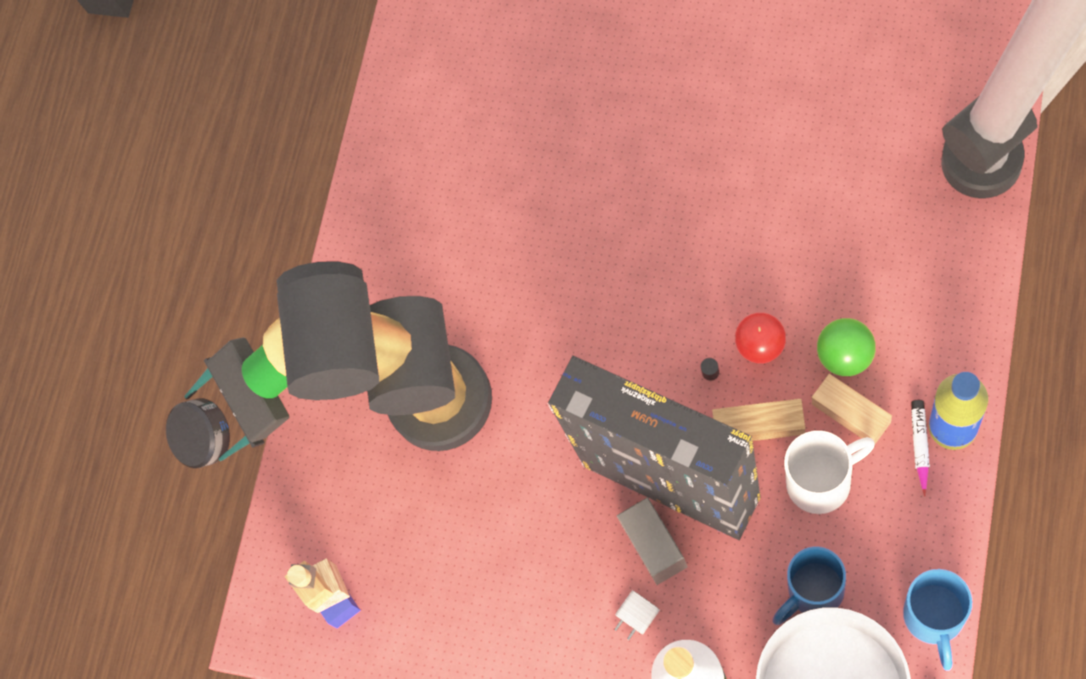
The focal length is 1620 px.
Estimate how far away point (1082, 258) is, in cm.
297.2
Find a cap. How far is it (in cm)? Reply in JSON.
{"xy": [709, 368], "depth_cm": 201.7}
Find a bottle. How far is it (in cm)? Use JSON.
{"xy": [958, 411], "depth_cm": 183.5}
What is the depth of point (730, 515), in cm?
184.3
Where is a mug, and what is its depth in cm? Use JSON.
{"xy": [937, 610], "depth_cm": 190.4}
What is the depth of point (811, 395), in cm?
201.3
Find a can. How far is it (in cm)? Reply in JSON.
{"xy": [197, 433], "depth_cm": 202.1}
